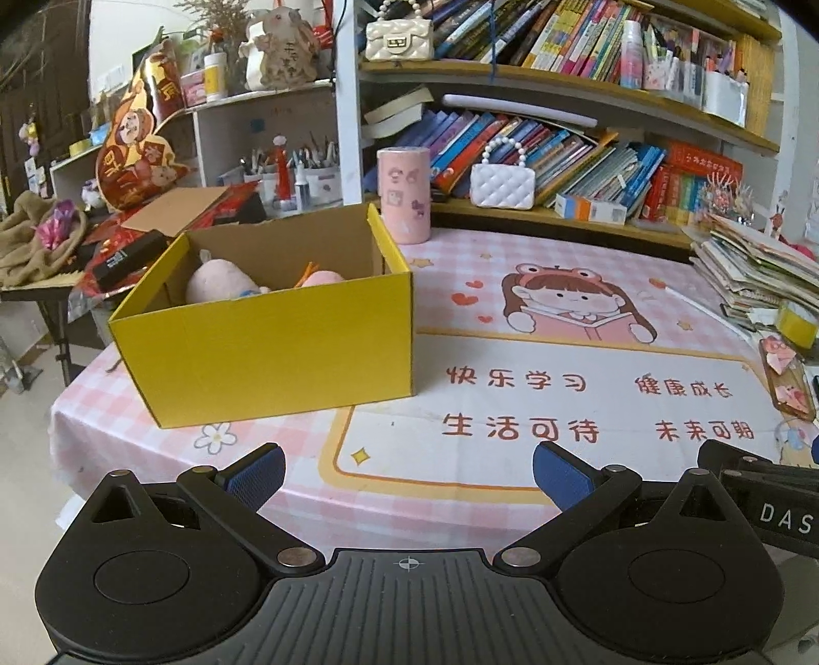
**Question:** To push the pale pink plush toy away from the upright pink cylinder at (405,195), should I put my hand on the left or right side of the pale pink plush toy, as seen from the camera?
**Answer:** right

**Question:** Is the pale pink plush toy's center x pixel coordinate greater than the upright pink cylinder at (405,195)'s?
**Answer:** no

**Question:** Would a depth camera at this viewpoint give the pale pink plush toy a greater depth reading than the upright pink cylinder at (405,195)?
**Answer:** no

